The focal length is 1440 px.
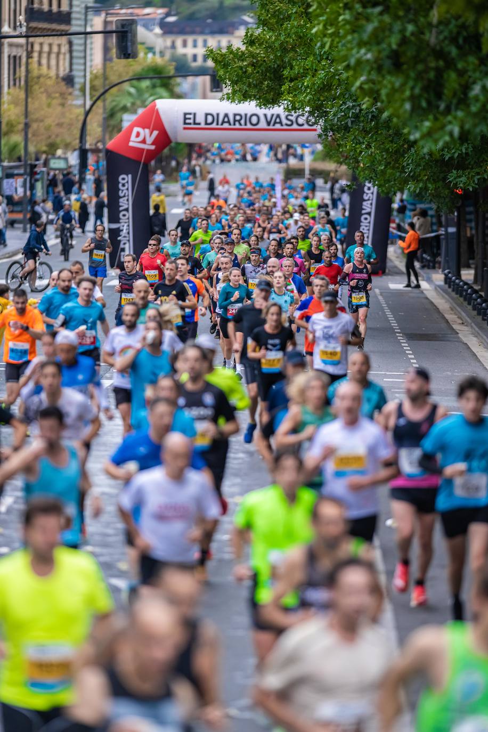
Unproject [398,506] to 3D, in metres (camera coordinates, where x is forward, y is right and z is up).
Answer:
(9.51, 1.02, -0.93)

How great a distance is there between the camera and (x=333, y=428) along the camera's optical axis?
28.9 feet

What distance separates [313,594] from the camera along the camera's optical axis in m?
6.73

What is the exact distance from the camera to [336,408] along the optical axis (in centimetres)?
895

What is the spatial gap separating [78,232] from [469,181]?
33.7 metres

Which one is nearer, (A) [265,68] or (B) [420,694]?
(B) [420,694]

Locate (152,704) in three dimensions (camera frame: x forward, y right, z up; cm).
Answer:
(486, -31, -114)

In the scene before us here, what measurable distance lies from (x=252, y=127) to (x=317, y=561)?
2723 centimetres

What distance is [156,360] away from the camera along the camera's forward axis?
1241 centimetres

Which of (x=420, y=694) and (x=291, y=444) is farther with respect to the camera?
(x=291, y=444)

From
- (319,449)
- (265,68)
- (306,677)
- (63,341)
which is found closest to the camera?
(306,677)

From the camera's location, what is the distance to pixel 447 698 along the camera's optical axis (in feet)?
16.7

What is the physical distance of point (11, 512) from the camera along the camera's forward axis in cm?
1207

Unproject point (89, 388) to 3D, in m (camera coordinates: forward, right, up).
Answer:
(11.70, -1.25, -0.18)

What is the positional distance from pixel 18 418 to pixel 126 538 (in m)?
2.32

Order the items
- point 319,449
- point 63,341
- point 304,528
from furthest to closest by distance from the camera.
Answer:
point 63,341 → point 319,449 → point 304,528

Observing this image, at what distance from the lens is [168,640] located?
473 cm

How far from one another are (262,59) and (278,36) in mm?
1242

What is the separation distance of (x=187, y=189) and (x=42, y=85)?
562 inches

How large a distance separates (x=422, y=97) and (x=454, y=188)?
12721 millimetres

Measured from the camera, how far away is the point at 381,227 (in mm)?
36688

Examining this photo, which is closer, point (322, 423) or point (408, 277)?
point (322, 423)

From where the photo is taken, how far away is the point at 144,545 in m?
7.76
